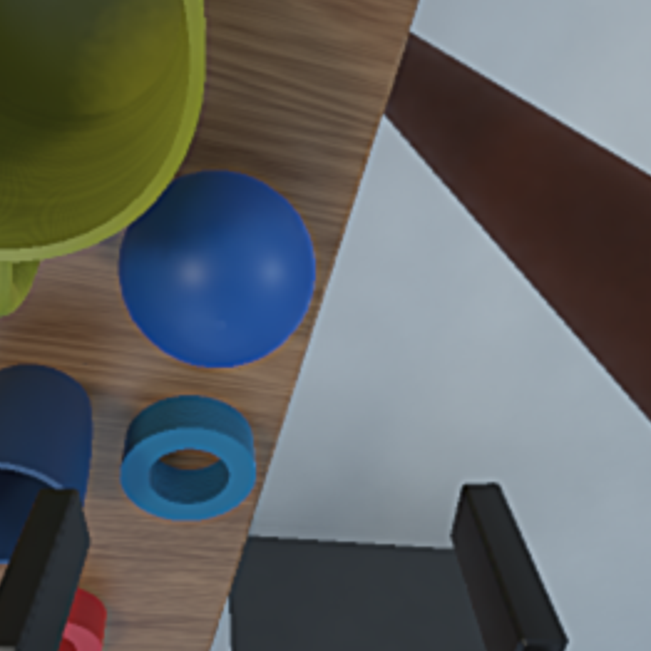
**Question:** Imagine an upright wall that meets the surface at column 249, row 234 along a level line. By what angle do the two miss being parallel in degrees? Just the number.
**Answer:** 39

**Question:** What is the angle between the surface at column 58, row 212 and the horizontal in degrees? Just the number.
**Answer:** 89

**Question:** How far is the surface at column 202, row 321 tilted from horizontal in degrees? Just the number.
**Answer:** 9

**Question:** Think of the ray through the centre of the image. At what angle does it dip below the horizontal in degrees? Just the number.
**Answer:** 55

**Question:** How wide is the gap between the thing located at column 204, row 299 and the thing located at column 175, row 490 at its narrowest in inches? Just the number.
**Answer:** 1.7

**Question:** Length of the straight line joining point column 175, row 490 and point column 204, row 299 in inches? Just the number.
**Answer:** 5.0

